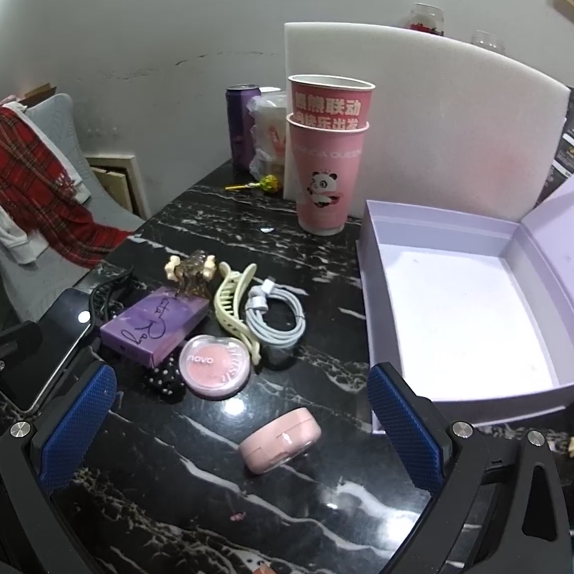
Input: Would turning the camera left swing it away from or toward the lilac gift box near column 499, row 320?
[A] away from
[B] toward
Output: A
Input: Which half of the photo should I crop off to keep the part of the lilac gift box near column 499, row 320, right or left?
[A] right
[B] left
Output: B
